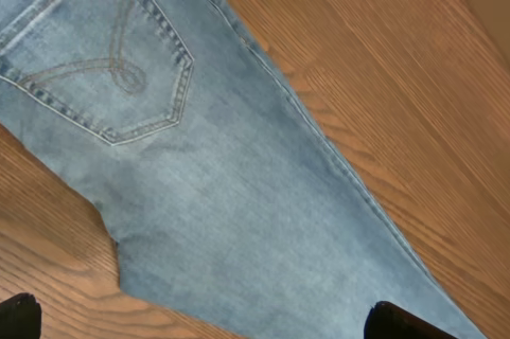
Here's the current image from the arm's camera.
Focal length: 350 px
Prompt: What move in the plane normal to the approach direction makes the tool tip face the denim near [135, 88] head-on in centimetres?
Response: left: 6.5; up: 2.0

Prompt: Along the approach vector, what's the offset from the TCP to the back pocket in centimetres?
Response: 25.2

Prompt: How far to the left or right of where the gripper is pointing is the back pocket in centimetres?
Response: left: 9.9

Prompt: Would the gripper still be short of the denim after advancing 10 cm in the direction it points?
Response: Yes

